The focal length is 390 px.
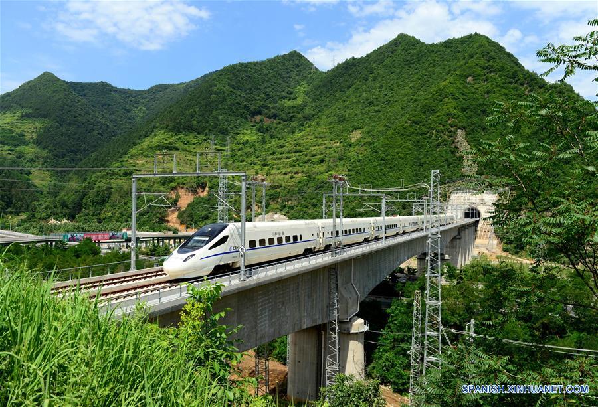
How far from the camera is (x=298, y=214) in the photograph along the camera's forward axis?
245 ft

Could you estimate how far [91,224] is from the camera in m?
76.4

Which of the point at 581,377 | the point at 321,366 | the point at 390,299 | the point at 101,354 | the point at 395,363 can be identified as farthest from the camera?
the point at 390,299

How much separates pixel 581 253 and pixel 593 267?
0.29 meters

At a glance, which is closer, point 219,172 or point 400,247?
point 219,172

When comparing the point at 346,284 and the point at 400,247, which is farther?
the point at 400,247

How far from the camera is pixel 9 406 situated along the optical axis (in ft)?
12.7

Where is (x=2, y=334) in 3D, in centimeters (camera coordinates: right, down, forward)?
(-335, 149, 444)

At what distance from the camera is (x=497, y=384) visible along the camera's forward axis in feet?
23.4

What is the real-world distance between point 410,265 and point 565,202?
68.8 metres

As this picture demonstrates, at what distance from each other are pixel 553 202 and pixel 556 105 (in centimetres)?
183

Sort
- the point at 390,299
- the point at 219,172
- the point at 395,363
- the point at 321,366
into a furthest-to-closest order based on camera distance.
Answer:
the point at 390,299 → the point at 395,363 → the point at 321,366 → the point at 219,172

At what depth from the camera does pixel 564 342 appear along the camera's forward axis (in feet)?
90.3

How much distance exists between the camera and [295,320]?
20.9m

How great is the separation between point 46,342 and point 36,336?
176 mm

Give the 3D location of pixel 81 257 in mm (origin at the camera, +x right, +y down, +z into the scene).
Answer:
(-20722, 5125, 37406)

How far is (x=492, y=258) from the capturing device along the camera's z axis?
73.7m

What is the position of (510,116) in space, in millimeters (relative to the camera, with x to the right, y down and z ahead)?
(4394, -1807, 8156)

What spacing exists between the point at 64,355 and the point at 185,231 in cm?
7569

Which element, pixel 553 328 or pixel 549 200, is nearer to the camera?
pixel 549 200

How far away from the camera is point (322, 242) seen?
26359mm

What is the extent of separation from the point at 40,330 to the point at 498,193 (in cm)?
845

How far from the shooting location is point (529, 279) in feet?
26.8
